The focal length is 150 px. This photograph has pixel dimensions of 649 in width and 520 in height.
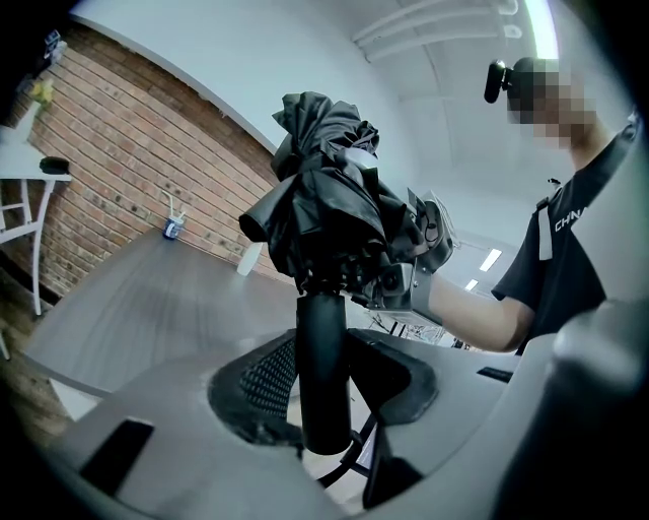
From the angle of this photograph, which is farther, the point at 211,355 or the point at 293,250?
the point at 211,355

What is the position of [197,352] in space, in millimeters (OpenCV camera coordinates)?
(-239, 184, 211)

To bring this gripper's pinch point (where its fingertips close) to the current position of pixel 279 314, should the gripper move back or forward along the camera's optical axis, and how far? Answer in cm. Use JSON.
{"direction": "forward", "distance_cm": 49.4}

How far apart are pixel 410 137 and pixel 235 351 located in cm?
249.0

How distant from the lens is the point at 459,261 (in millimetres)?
2688

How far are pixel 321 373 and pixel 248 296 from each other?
0.609 m

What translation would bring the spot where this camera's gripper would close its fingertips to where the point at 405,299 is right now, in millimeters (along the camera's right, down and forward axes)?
(64, -15, 13)

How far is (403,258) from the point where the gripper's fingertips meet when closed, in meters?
0.095

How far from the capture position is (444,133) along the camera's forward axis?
1.328 m

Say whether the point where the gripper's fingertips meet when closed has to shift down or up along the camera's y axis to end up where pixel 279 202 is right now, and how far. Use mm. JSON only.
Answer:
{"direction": "up", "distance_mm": 90}

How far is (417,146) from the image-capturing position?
5.541 feet

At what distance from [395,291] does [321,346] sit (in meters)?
0.079

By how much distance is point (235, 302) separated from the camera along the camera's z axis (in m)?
0.486

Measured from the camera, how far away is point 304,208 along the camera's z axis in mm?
98

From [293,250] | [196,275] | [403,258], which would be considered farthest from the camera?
[196,275]

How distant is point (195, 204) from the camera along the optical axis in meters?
0.645

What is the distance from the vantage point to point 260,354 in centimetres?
6.8

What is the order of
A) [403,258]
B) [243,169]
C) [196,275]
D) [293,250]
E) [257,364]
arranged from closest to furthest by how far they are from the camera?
1. [257,364]
2. [293,250]
3. [403,258]
4. [196,275]
5. [243,169]

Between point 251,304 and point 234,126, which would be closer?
point 251,304

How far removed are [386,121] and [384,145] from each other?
0.275 m

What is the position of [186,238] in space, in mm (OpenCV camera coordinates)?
(-740, -95, 658)

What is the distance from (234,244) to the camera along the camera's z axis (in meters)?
0.854

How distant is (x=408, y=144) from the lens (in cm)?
152.7

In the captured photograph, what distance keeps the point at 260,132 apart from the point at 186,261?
71.1 cm

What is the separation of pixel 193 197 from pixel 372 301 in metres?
0.942

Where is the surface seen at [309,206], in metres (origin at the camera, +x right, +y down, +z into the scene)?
(-0.009, -0.032, 0.097)
